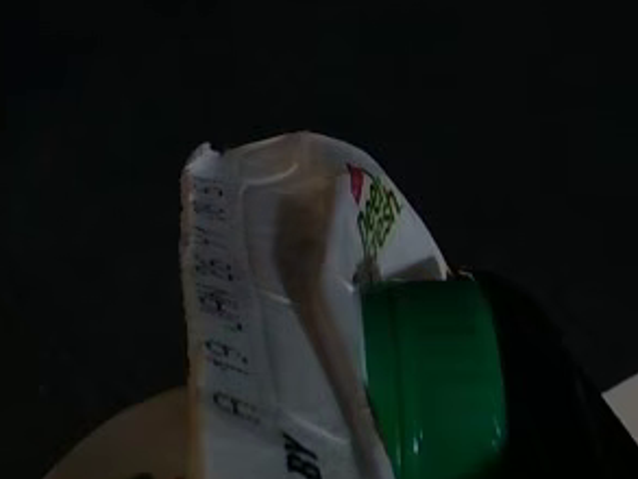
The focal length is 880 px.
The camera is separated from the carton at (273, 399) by 7 centimeters.
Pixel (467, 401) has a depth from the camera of 7 centimeters.
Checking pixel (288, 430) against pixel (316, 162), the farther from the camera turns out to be pixel (316, 162).
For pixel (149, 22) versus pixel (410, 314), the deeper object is pixel (149, 22).
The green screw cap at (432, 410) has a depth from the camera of 7 centimeters.
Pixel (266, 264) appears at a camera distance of 7 centimeters.
